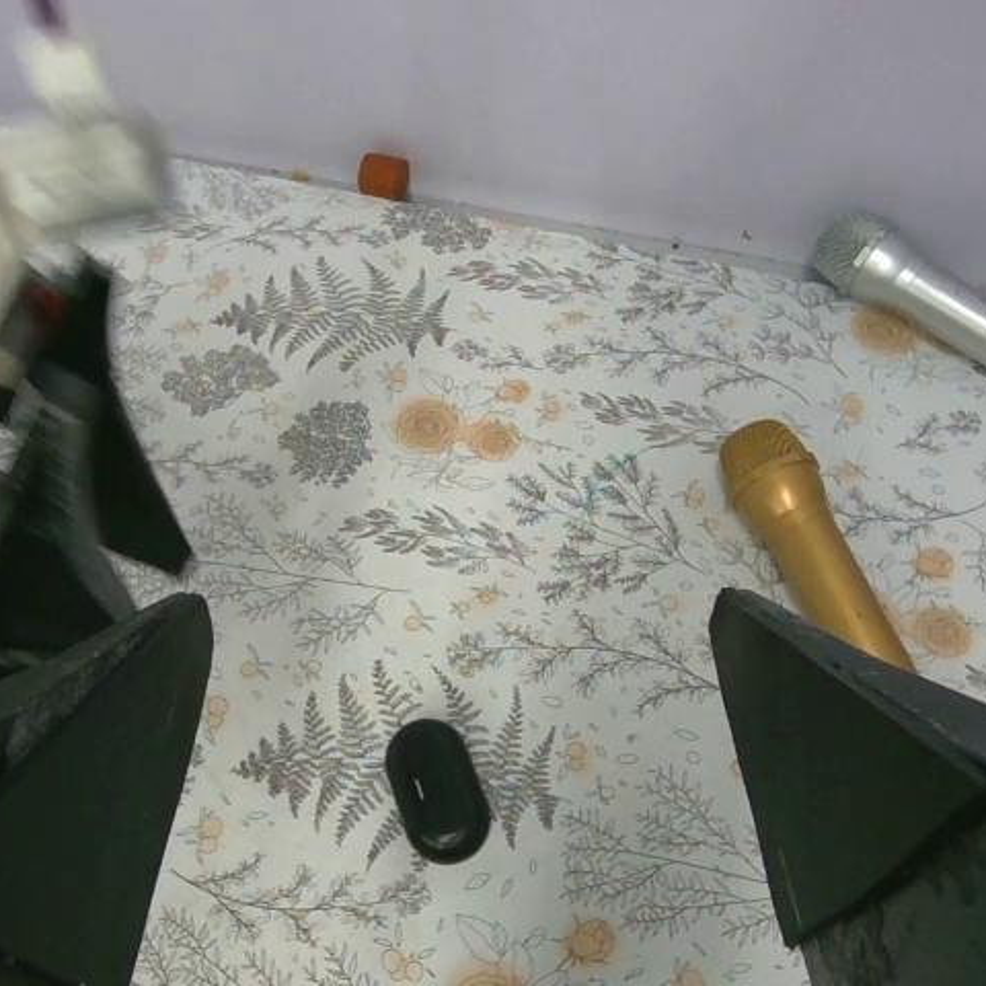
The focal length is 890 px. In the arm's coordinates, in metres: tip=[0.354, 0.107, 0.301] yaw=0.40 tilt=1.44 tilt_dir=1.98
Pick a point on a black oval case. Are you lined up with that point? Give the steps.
Black oval case: pixel (428, 765)
Where the gripper would land if lowered vertically: (507, 893)
Offset right in the picture ≈ -0.034 m
Offset up in the picture ≈ 0.052 m
Picture right, in the arm's axes = (cos(yaw), sin(yaw)) = (cos(0.40), sin(0.40)) = (0.921, 0.389)
Picture up, in the arm's axes = (-sin(yaw), cos(yaw)) = (-0.389, 0.921)
Move = offset right × picture right + offset up × picture up = -0.034 × (0.921, 0.389) + 0.052 × (-0.389, 0.921) = (-0.052, 0.035) m
Target = tip + move = (0.354, 0.107) + (-0.052, 0.035) = (0.302, 0.142) m
Distance to move = √((-0.052)² + 0.035²) = 0.063 m
Lined up (within 0.02 m)? 0.063 ≥ 0.02, so no
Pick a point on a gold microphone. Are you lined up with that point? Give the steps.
Gold microphone: pixel (773, 481)
Where the gripper would land if lowered vertically: (507, 893)
Offset right in the picture ≈ 0.144 m
Offset up in the picture ≈ 0.188 m
Picture right, in the arm's axes = (cos(yaw), sin(yaw)) = (cos(0.40), sin(0.40)) = (0.921, 0.389)
Picture up, in the arm's axes = (-sin(yaw), cos(yaw)) = (-0.389, 0.921)
Move = offset right × picture right + offset up × picture up = 0.144 × (0.921, 0.389) + 0.188 × (-0.389, 0.921) = (0.059, 0.229) m
Target = tip + move = (0.354, 0.107) + (0.059, 0.229) = (0.413, 0.336) m
Distance to move = √(0.059² + 0.229²) = 0.236 m
Lined up (within 0.02 m)? 0.236 ≥ 0.02, so no
